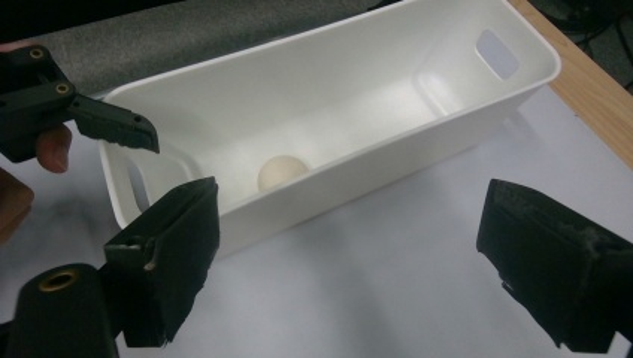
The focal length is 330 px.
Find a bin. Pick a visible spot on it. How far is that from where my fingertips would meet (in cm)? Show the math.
Where the fingertips would meet: pixel (341, 197), depth ≈ 11.2 cm
Bin: pixel (417, 134), depth ≈ 18.6 cm
Ahead = object depth - fingertip depth = 18.6 - 11.2 = 7.4 cm
Right of the fingertips ≈ 4.9 cm
Down from the fingertips ≈ -3.2 cm
Straight-line distance = √(ahead² + right² + down²) = √(7.4² + 4.9² + (-3.2)²) = 9.4 cm
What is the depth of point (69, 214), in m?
0.25
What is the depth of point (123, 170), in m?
0.18
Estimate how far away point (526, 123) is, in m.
0.30
